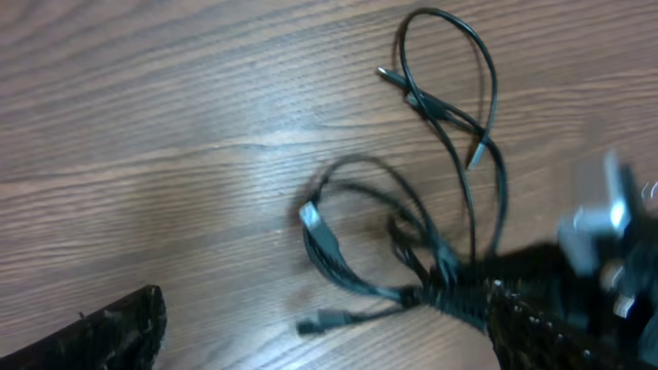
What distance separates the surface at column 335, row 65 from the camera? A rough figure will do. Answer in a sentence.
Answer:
The camera depth at the surface at column 335, row 65 is 297 millimetres.
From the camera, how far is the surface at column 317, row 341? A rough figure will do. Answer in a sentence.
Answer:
The surface at column 317, row 341 appears at a camera distance of 302 millimetres.
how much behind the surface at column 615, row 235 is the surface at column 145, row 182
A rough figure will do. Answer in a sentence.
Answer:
From the camera, the surface at column 145, row 182 is more distant than the surface at column 615, row 235 by 120 millimetres.
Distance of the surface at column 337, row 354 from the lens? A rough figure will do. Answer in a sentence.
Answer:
By my estimate, the surface at column 337, row 354 is 308 millimetres from the camera.
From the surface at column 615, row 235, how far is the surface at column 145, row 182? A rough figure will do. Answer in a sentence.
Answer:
The real-world distance between the surface at column 615, row 235 and the surface at column 145, row 182 is approximately 289 millimetres.
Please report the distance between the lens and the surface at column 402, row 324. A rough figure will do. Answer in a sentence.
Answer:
The estimated depth of the surface at column 402, row 324 from the camera is 325 millimetres.
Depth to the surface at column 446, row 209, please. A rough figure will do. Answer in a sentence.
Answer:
The surface at column 446, row 209 sits 334 millimetres from the camera.
